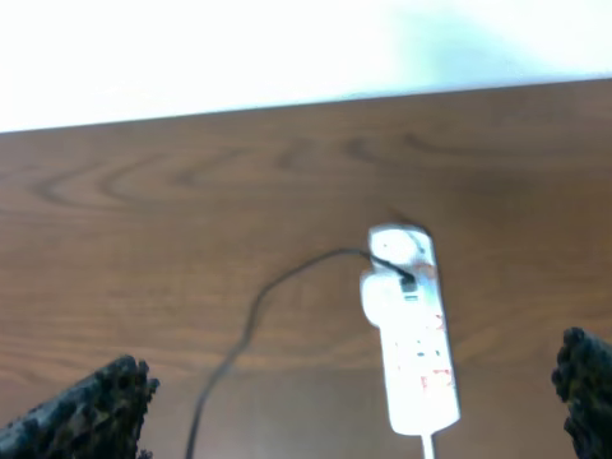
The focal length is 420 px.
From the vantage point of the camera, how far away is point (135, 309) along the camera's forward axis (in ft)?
1.630

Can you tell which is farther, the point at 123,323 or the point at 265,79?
the point at 265,79

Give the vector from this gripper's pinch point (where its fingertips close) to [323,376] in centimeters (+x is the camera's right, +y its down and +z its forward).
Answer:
(1.2, 12.0, 34.1)

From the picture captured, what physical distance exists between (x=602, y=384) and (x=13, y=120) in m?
0.736

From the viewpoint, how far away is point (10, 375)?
1.603 feet

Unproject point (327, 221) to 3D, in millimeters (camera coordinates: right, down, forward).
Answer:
(27, -10, 505)

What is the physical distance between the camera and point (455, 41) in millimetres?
480

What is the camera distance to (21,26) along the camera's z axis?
0.467m

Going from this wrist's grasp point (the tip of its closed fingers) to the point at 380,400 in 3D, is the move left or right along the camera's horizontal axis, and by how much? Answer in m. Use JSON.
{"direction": "right", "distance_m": 0.070}

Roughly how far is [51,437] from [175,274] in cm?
45.0

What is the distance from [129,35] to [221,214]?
0.227m

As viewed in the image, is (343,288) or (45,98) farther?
(45,98)

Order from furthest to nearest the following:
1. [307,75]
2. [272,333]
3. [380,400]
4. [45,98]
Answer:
[45,98] → [307,75] → [272,333] → [380,400]

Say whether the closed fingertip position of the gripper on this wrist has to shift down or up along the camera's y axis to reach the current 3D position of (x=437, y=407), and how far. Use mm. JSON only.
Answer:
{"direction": "down", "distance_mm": 134}

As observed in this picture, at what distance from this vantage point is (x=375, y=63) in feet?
1.682

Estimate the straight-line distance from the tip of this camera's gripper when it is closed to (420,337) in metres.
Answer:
0.343

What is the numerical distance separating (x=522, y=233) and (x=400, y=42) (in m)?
0.268

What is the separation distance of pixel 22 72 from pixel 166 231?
0.260 m

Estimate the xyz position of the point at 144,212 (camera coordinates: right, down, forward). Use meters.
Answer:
(-0.206, -0.022, 0.547)

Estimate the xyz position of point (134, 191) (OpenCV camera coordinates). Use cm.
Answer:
(-22.5, -5.0, 56.2)

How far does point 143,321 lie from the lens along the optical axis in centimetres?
48.9

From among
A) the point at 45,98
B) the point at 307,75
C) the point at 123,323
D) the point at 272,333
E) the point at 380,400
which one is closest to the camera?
the point at 380,400

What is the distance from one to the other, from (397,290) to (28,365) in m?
0.424

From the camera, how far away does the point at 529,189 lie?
0.484 metres

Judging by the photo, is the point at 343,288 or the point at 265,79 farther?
the point at 265,79

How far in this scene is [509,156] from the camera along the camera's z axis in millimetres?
503

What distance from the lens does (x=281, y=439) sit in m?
0.418
